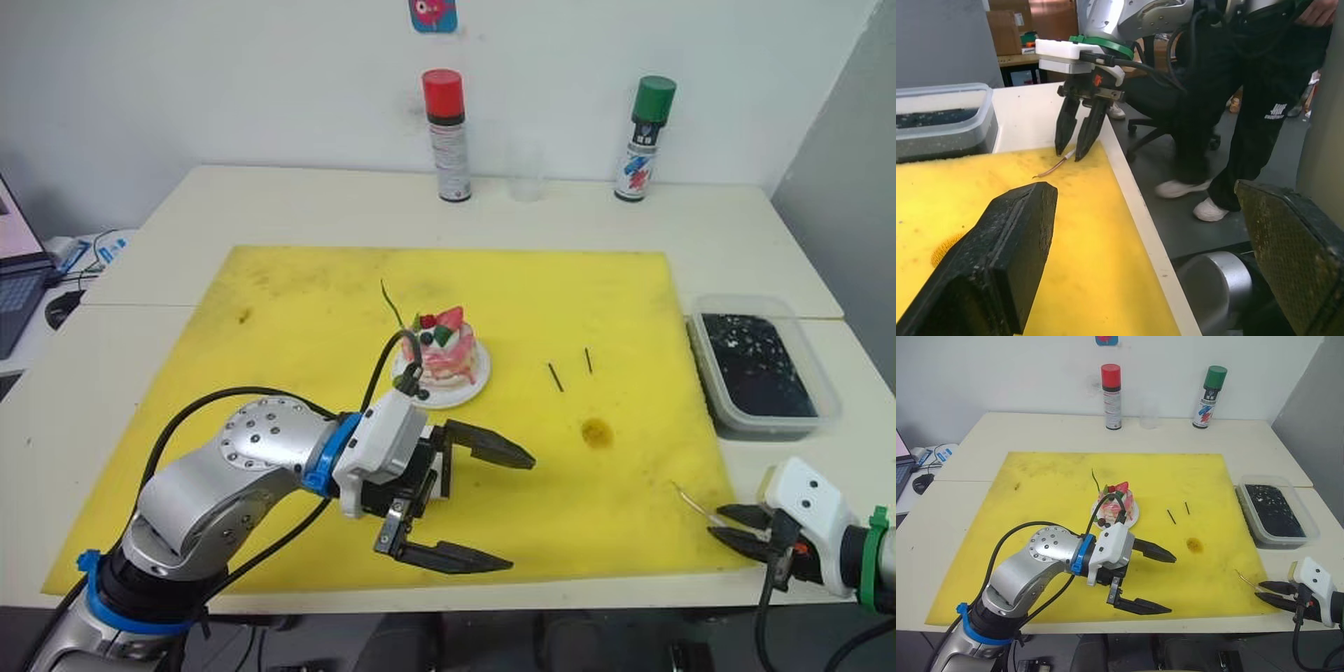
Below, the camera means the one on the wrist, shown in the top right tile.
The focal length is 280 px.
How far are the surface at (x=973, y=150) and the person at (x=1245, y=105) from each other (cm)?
86.0 centimeters
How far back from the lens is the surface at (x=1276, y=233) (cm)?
7.5 centimeters
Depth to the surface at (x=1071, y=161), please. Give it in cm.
32.7 centimeters
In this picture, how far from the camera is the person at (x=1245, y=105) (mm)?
920 millimeters
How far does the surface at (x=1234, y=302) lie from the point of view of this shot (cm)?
31.1 centimeters
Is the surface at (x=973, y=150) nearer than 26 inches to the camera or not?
Yes
